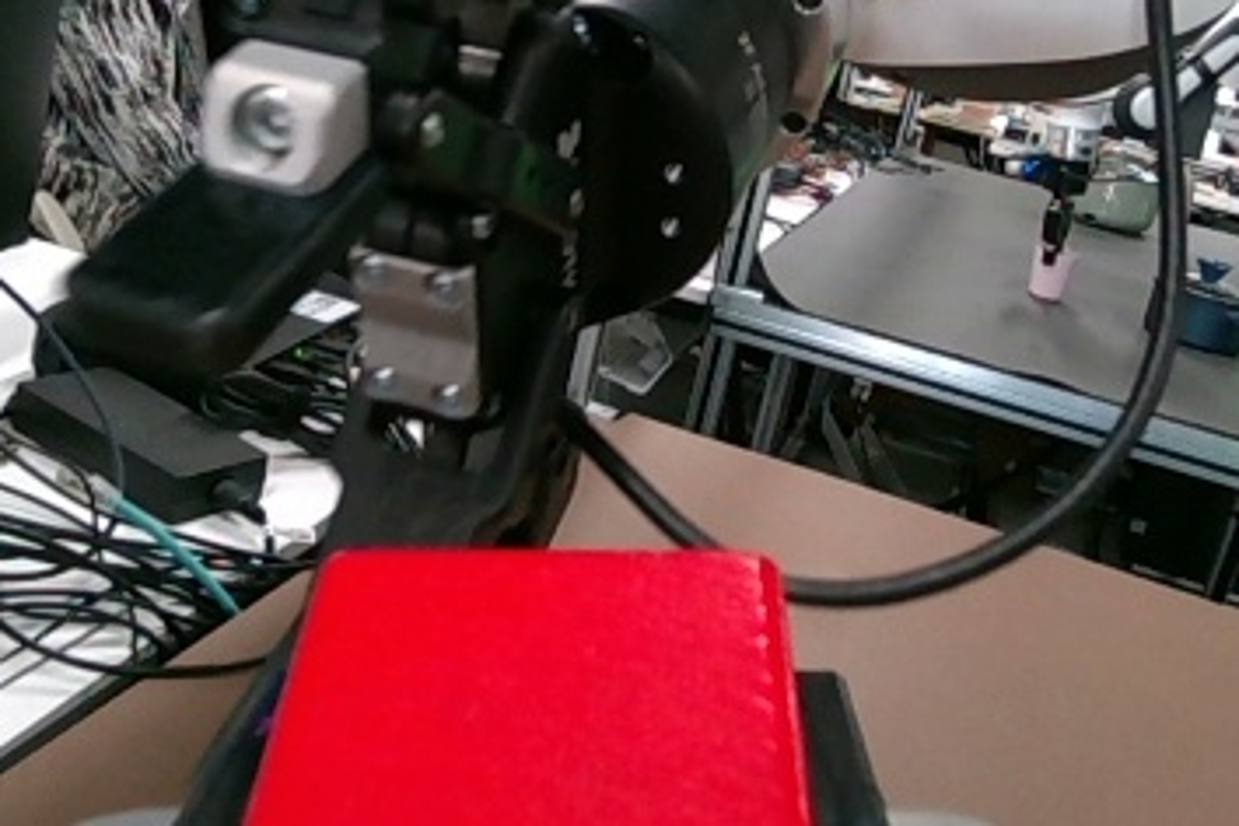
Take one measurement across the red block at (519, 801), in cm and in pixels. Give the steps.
Actual size ≈ 5.1 cm
Opposite edges: (250, 801), (813, 801)
Apparent size = 813 - 250 = 563 px
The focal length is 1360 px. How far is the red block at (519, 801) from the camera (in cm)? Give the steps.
Depth = focal length · actual size / apparent size = 1360 · 5.1 / 563 = 12.3 cm
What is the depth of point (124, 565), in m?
0.79
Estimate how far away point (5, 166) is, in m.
1.00
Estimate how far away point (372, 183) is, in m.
0.25
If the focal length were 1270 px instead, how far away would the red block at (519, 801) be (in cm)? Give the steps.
Depth = focal length · actual size / apparent size = 1270 · 5.1 / 563 = 11.5 cm
